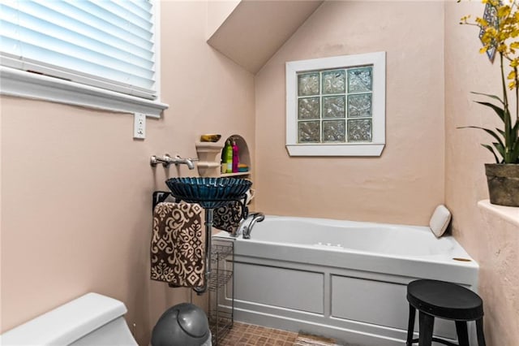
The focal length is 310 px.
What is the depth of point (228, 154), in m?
2.715
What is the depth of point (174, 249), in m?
1.425
